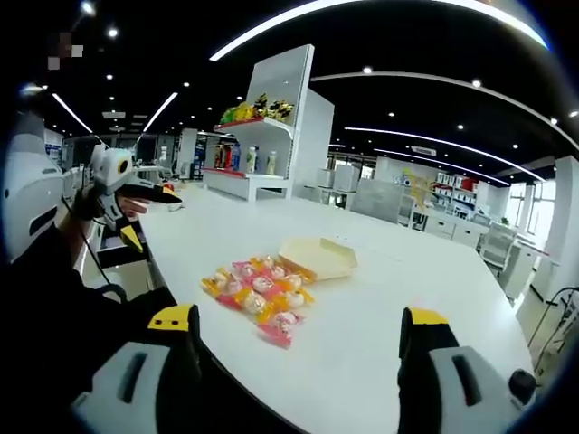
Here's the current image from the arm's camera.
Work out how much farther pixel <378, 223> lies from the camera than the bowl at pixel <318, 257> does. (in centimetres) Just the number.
52.5
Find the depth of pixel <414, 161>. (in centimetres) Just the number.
524.6
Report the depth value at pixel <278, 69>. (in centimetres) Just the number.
127.9
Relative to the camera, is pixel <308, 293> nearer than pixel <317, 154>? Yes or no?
Yes.
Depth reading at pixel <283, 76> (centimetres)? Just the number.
125.6
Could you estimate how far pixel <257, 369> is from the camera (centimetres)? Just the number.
17.8
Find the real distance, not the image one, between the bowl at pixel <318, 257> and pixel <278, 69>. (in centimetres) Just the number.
161.2
